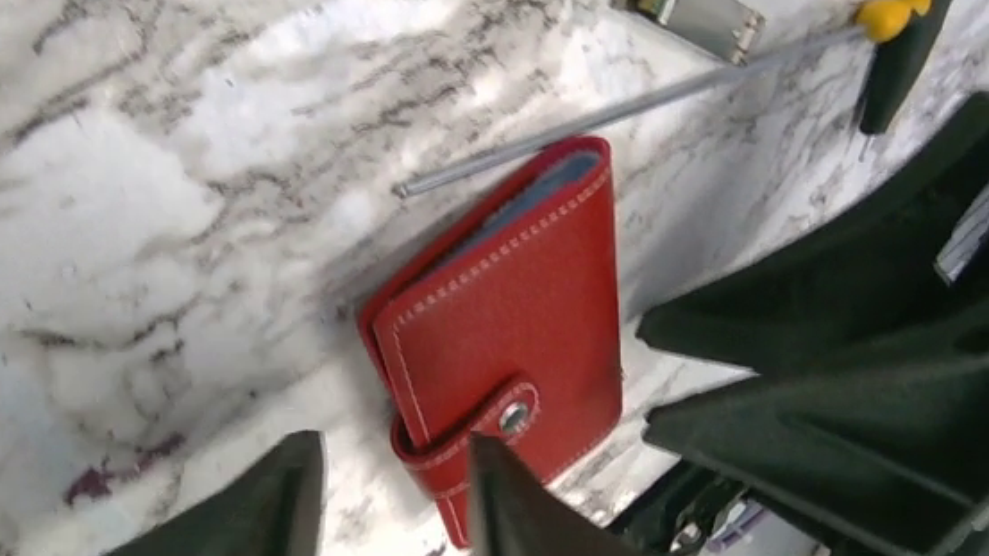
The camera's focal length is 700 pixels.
Input: If a pointer landed on the screwdriver at pixel column 904, row 22 when it was meant for the thin metal rod at pixel column 719, row 75, which direction would correct it, right or left?
Options: right | left
Output: left
Input: After a horizontal flip of the image, would the screwdriver at pixel column 904, row 22 sit on the right side of the thin metal rod at pixel column 719, row 75?
Options: yes | no
Output: no
